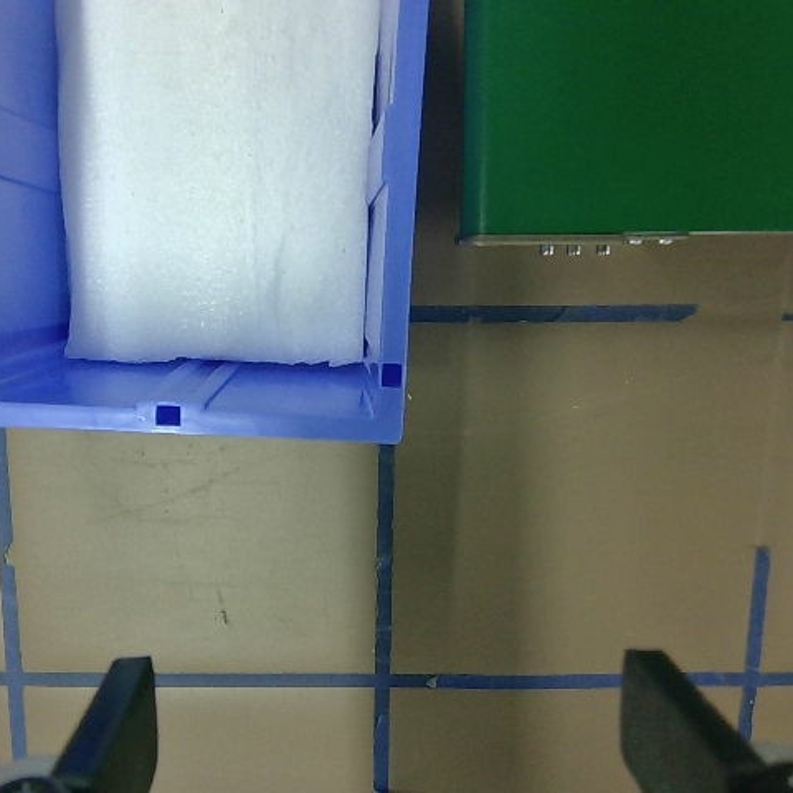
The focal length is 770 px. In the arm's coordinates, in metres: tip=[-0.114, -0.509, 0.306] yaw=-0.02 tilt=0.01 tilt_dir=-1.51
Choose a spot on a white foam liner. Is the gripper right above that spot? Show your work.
White foam liner: pixel (218, 182)
Where the gripper would land: (346, 429)
Error right in the picture ≈ -0.068 m
Error up in the picture ≈ 0.144 m
Picture right, in the arm's axes = (cos(yaw), sin(yaw)) = (cos(-0.02), sin(-0.02)) = (1.000, -0.020)
Picture up, in the arm's axes = (-sin(yaw), cos(yaw)) = (0.020, 1.000)
Move = error right × picture right + error up × picture up = -0.068 × (1.000, -0.020) + 0.144 × (0.020, 1.000) = (-0.065, 0.145) m
New position = tip + move = (-0.114, -0.509) + (-0.065, 0.145) = (-0.179, -0.364) m
Distance to move = √((-0.065)² + 0.145²) = 0.159 m
Lined up (within 0.02 m)? 0.159 ≥ 0.02, so no
